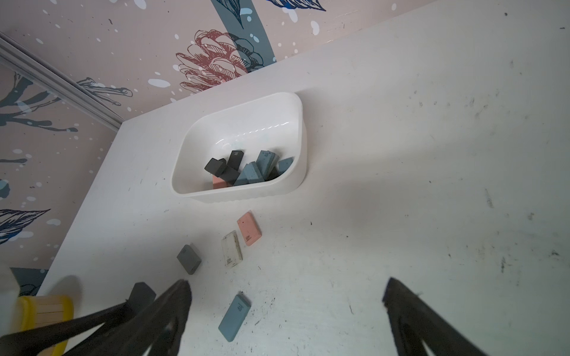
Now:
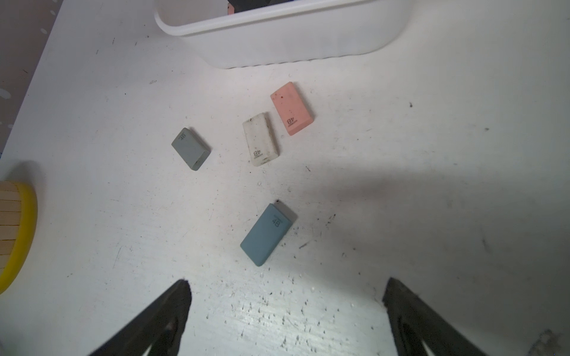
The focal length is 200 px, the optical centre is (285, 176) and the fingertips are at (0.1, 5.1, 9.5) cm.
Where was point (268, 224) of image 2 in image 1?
[235, 309]
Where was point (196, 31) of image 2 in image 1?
[194, 195]
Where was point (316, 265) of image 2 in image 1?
[265, 335]
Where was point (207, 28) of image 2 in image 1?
[199, 196]
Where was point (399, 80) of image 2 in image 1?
[305, 208]
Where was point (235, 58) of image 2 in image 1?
[216, 200]
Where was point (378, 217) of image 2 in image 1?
[297, 297]
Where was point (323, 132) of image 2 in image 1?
[267, 242]
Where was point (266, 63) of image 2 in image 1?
[234, 200]
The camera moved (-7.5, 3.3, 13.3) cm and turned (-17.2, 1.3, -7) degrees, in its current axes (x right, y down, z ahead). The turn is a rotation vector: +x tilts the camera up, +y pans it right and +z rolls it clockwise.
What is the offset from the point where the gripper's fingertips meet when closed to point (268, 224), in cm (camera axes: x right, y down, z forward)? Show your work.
Match in image 1: (235, 309)
Lens distortion: small
Without the rotation = (235, 309) rotated by (17.2, -1.3, 7) degrees = (226, 229)
Disparity in x = 226 - 268 = -42 px
Pixels from centre = 226 - 285 = -59 px
Depth = (focal length * move right - pixels from centre * move ahead) / disparity = (200 * (-7.5) - (-59) * 13.3) / (-42) = (-1500 - (-784.7)) / (-42) = -715.3 / (-42) = 17.0 cm
Right of the camera ~ -1.5 cm
Down from the camera ~ 3.8 cm
From the fingertips = (right, down, depth) - fingertips = (-1.5, 3.8, 17.0) - (0.1, 5.1, 9.5) = (-1.6, -1.3, 7.5) cm
Is that point where the fingertips would close? no
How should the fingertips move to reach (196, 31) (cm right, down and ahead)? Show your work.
Match in image 1: (194, 195)
Lens distortion: small, but non-square pixels can throw off triangulation
Depth ~ 17.1 cm
Right of the camera ~ -7.7 cm
Down from the camera ~ -11.5 cm
From the fingertips = (right, down, depth) - fingertips = (-7.7, -11.5, 17.1) - (0.1, 5.1, 9.5) = (-7.8, -16.6, 7.6) cm
Is that point where the fingertips would close? no
